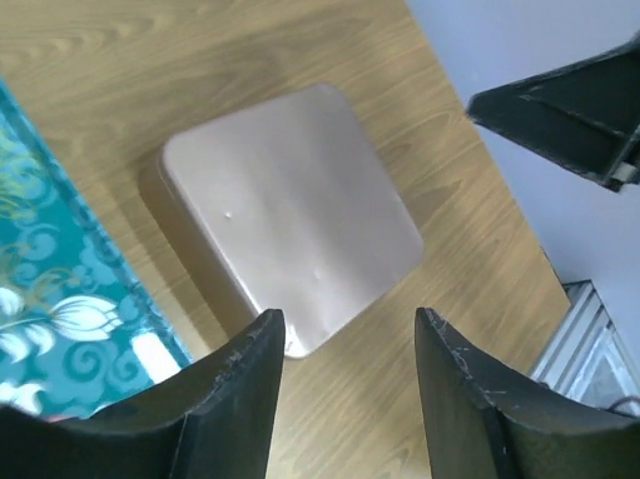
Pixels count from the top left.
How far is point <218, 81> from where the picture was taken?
Close to 45.3 cm.
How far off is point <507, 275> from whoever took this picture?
The camera is 61.3 cm from point <507, 275>.
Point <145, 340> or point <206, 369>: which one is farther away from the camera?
Point <145, 340> lies farther out.
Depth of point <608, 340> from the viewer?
I'd say 69.9 cm.
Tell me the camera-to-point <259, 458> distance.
Its depth is about 11.1 cm.
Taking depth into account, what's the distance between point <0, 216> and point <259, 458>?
29.8 cm
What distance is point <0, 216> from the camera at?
Looks like 32.9 cm.
